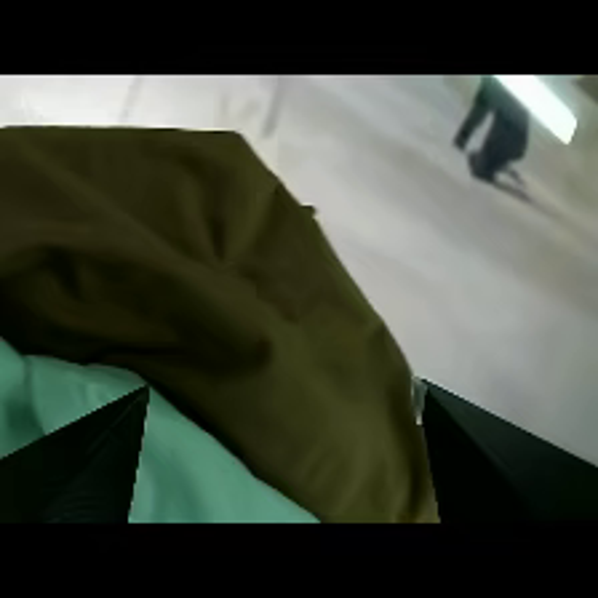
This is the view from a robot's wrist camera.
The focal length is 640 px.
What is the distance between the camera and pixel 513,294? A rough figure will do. Around 46 cm.
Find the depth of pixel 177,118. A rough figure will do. Around 37 cm.
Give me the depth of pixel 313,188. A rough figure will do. Around 40 cm.
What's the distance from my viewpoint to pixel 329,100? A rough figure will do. Around 41 cm.
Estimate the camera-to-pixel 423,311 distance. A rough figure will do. Around 42 cm.
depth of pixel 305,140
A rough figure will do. Around 40 cm.
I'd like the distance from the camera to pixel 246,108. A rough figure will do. Around 39 cm.
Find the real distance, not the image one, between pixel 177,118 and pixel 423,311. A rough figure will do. Around 20 cm.
